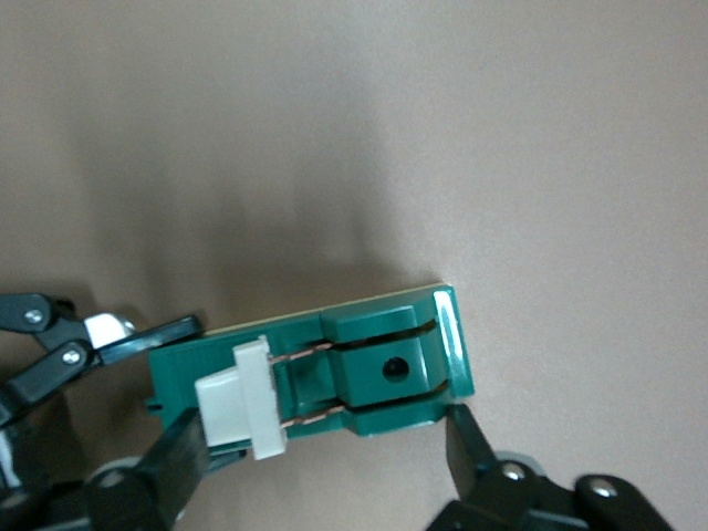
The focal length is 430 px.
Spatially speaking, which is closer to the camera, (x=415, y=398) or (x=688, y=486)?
(x=415, y=398)

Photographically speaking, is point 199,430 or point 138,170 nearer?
point 199,430

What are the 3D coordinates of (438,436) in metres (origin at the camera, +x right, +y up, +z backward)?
(0.036, -0.075, -0.189)

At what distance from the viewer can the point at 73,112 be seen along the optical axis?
187mm

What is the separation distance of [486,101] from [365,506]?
186mm

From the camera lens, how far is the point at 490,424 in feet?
0.618

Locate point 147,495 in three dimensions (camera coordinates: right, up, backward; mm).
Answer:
(-51, -56, -103)

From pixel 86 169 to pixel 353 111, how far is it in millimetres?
120

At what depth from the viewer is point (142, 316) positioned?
0.188m

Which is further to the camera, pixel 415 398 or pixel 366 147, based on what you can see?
pixel 366 147

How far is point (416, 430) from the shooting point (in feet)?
0.618

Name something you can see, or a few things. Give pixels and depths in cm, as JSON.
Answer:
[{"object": "load switch", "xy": [331, 371], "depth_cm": 15.4}]

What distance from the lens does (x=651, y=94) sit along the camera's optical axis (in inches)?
7.30

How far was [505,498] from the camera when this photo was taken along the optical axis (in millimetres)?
97

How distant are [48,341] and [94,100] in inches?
4.17

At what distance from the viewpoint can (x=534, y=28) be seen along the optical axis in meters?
0.185

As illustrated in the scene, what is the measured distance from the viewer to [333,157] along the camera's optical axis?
0.187m

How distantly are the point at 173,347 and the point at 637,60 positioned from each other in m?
0.228
